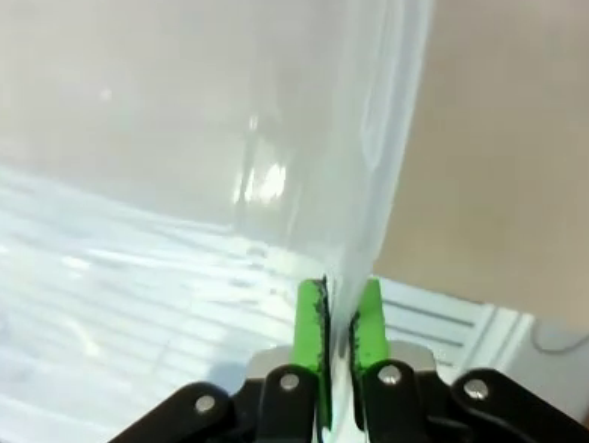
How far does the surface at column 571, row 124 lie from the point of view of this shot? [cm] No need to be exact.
34 cm
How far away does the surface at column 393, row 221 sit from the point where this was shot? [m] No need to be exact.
0.38 m
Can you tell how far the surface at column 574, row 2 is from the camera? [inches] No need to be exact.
12 in
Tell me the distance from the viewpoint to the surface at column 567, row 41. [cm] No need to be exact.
31 cm
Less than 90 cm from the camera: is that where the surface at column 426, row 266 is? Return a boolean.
true
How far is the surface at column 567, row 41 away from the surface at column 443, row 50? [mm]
85 mm
